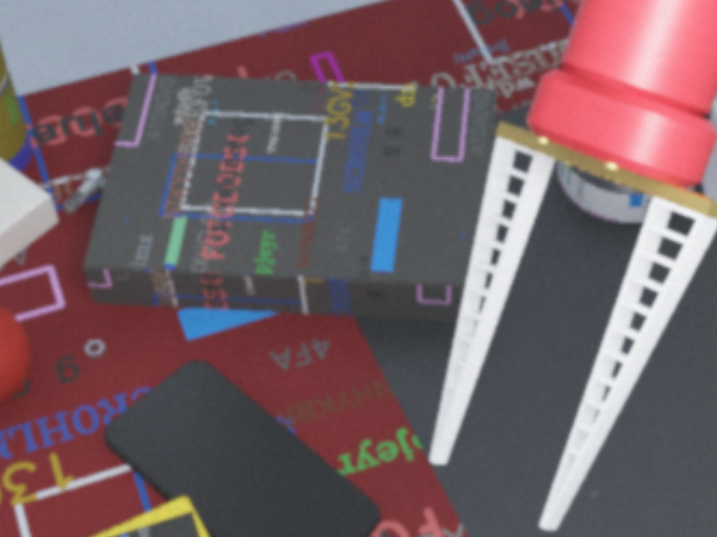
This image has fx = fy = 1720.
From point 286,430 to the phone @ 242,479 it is 0.038 meters.
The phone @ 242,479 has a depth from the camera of 0.922 meters.
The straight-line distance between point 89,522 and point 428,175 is 0.279 meters.
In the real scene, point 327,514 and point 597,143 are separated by 0.380 meters, point to point.
